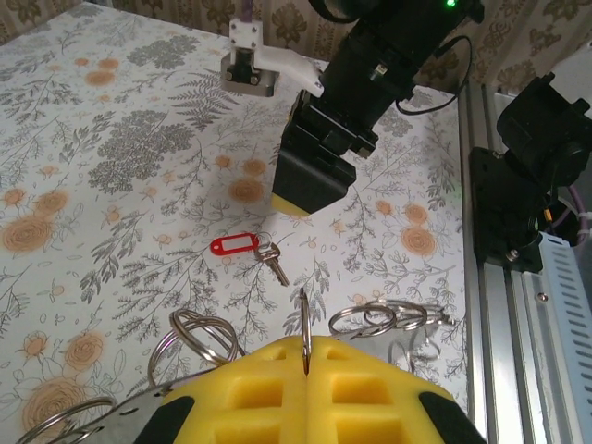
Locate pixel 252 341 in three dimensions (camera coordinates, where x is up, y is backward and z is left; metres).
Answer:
(-0.102, -0.308, 0.040)

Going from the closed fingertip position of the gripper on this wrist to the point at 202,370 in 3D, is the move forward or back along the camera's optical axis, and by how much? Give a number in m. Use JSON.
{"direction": "forward", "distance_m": 0.195}

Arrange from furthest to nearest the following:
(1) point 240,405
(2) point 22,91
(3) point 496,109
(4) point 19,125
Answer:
1. (3) point 496,109
2. (2) point 22,91
3. (4) point 19,125
4. (1) point 240,405

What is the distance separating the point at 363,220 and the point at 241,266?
0.485 ft

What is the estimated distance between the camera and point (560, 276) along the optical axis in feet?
1.29

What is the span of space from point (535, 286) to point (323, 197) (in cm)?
27.1

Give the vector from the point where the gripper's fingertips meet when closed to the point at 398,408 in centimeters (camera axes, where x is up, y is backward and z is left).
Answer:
(0.3, 3.4, -1.5)

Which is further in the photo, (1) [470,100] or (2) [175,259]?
(1) [470,100]

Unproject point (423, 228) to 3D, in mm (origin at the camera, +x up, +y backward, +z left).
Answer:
(-7, -414, -143)

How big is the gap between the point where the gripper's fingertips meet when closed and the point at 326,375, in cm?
2.4

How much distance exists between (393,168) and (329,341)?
16.41 inches

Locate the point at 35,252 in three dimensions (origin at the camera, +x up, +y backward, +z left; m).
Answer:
(-0.029, -0.335, 0.248)

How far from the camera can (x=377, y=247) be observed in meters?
0.39

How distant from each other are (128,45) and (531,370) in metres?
0.70

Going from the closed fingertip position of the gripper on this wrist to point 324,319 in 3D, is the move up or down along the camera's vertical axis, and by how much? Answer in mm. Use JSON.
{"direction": "down", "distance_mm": 54}

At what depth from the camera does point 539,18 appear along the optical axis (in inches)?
21.91

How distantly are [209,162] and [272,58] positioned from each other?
212 mm

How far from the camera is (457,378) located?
0.31 meters

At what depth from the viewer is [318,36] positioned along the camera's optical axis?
0.67 m

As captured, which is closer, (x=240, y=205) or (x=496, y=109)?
(x=240, y=205)

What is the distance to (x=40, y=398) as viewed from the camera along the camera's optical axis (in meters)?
0.26

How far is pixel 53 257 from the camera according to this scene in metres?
0.33

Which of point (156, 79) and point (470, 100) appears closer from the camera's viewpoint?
point (156, 79)

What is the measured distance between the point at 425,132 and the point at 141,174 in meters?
0.40

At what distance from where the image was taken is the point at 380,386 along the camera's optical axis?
7.0cm

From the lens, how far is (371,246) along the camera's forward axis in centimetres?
38.8

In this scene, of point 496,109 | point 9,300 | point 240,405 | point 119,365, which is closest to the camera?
point 240,405
